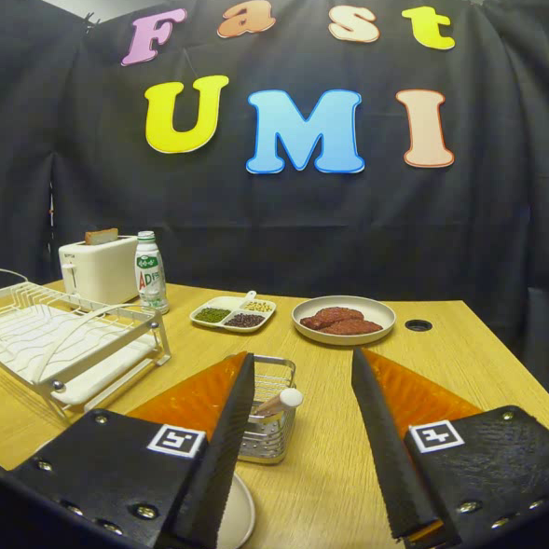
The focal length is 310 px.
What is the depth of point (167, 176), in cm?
88.2
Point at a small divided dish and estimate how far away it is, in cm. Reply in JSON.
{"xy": [224, 302], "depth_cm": 65.1}
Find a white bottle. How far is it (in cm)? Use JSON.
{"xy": [149, 263], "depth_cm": 55.9}
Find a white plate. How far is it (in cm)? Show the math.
Position in the image: (368, 307)
Endpoints: (292, 320), (395, 320)
Apparent span = 395 - 292 = 103 px
Actual span ≈ 19.8 cm
Depth = focal length × actual span / apparent span = 310 × 19.8 / 103 = 59.6 cm
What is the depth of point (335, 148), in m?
0.855
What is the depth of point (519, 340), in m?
0.719
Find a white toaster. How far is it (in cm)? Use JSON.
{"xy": [95, 265], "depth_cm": 51.6}
